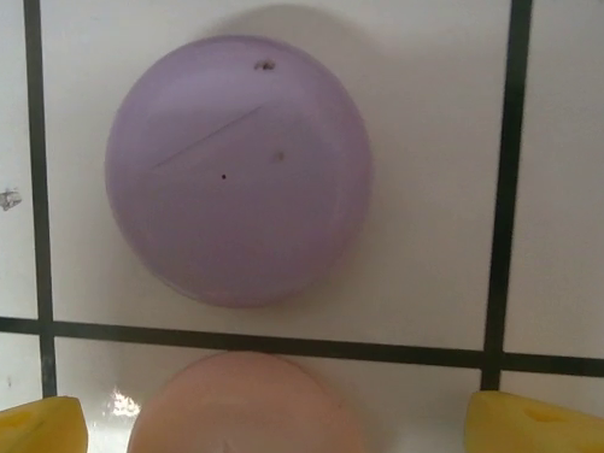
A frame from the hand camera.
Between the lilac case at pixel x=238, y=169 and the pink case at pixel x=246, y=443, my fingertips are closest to the pink case.
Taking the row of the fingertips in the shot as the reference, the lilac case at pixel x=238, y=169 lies above it.
